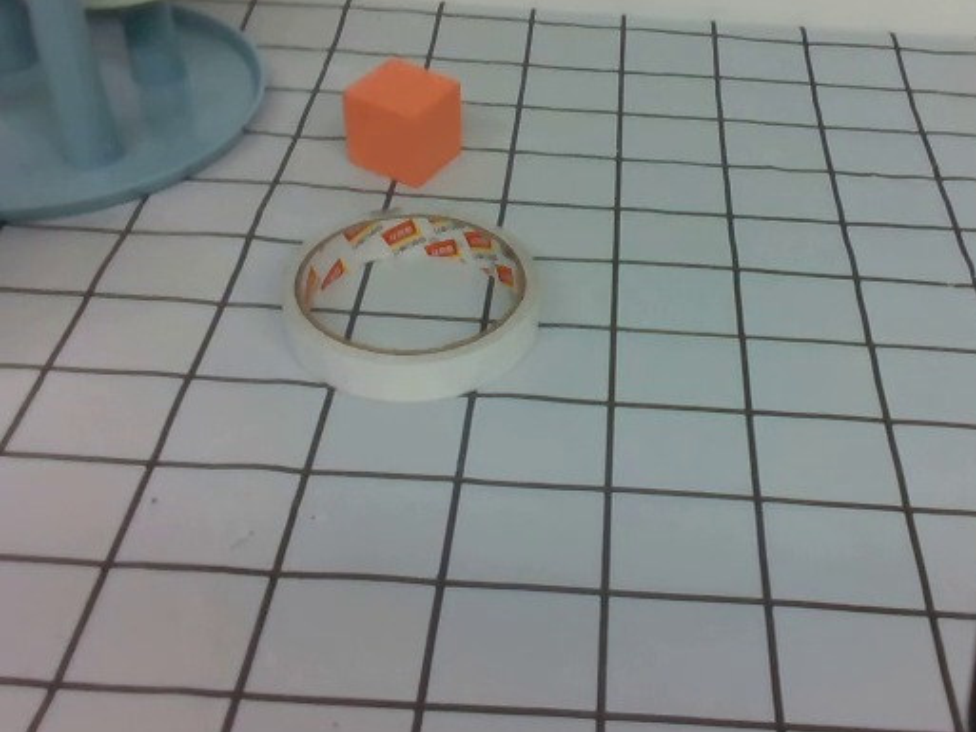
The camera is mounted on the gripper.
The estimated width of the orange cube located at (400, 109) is 0.05 metres.
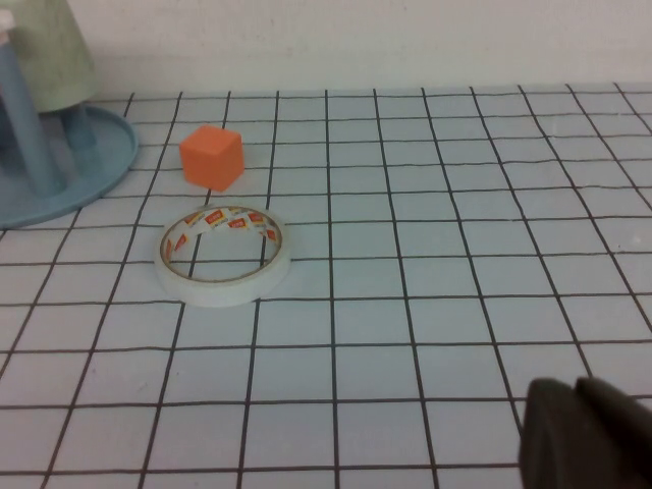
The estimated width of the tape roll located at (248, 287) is 0.09 metres.
